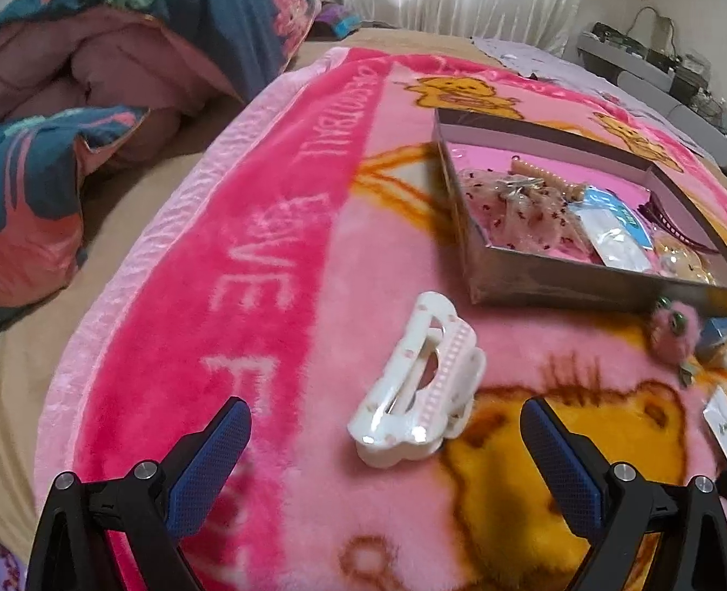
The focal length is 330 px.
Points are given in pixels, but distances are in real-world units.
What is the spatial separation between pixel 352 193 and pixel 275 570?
244 millimetres

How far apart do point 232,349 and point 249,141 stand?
10.00 inches

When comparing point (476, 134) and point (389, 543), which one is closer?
point (389, 543)

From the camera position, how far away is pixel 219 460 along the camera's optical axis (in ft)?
0.278

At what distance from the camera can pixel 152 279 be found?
18.5 centimetres

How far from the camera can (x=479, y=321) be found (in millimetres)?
167

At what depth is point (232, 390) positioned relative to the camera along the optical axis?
14.7 cm

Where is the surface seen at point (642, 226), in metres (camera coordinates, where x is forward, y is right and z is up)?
(0.232, 0.266, 0.071)

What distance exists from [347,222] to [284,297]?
2.98 inches

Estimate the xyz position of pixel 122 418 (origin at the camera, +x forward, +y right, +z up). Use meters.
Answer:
(0.123, -0.119, -0.058)

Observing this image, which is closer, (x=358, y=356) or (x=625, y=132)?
(x=358, y=356)

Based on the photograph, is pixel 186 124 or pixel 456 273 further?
pixel 186 124

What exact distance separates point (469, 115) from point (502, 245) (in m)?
0.185

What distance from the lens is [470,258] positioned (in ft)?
0.554

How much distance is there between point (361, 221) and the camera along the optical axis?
0.743 ft

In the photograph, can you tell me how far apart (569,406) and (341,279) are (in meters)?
0.139

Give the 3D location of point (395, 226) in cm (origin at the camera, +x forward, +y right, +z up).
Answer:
(22.3, 2.2, 4.7)

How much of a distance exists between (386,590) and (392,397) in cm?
7.7

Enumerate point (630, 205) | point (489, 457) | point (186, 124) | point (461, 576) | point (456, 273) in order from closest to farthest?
point (461, 576), point (489, 457), point (456, 273), point (630, 205), point (186, 124)

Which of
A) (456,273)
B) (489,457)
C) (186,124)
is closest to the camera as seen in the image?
(489,457)

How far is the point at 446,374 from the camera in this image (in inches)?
4.76

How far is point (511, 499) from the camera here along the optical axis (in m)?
0.105

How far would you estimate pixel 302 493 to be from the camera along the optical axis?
0.115 metres
